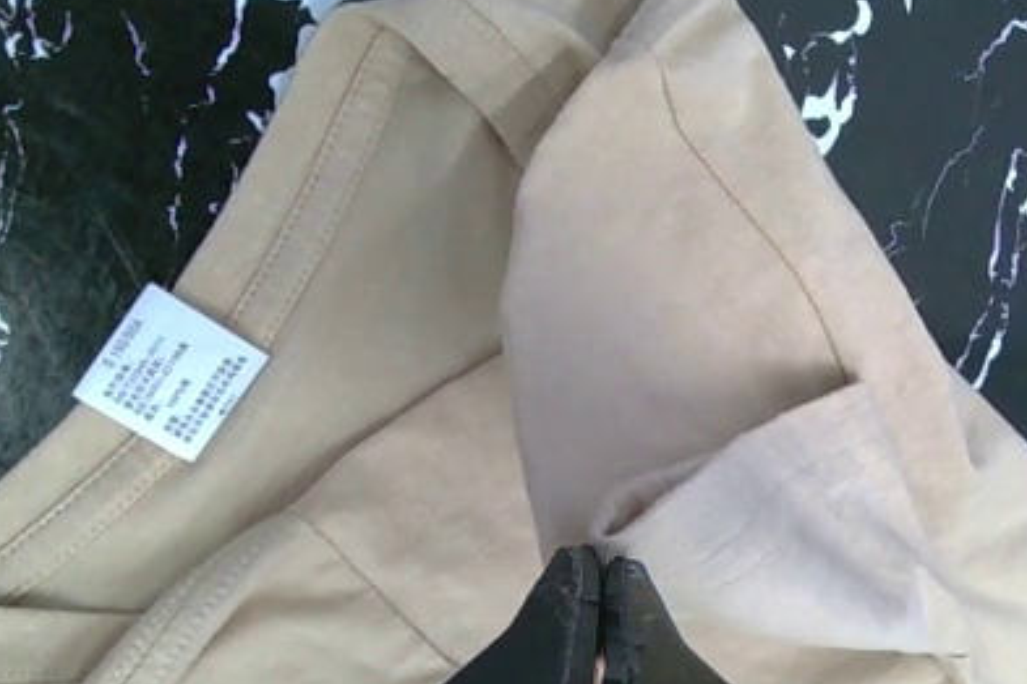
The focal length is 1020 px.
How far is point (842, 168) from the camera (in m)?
0.309
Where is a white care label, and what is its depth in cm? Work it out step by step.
Location: (171, 374)
Opposite edges: (110, 338), (229, 413)
Apparent span = sqrt((229 - 110)^2 + (413 - 338)^2) = 141 px
Physical span ≈ 3.1 cm
Depth = focal length * physical span / apparent span = 1020 * 3.1 / 141 = 22.4 cm
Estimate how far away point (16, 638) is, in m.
0.228
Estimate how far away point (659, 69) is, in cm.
24.0
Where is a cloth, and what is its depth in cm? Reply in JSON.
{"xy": [722, 358], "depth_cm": 24.8}
